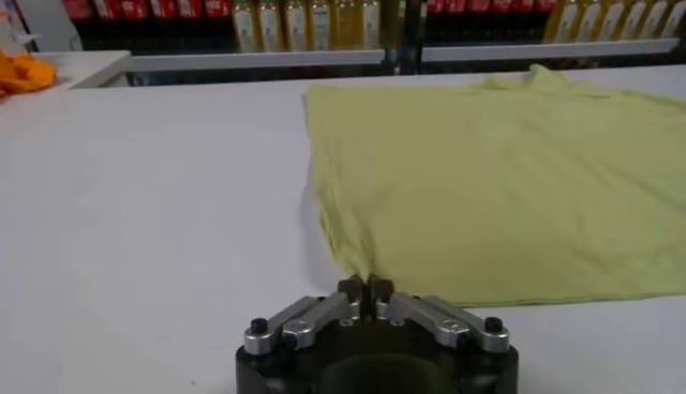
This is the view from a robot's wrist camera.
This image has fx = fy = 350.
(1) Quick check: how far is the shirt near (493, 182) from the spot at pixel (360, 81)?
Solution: 33.6 cm
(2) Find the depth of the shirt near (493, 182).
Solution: 34.3 cm
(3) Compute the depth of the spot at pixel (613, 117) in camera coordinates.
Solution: 47.1 cm
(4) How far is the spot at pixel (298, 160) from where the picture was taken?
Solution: 38.8 cm
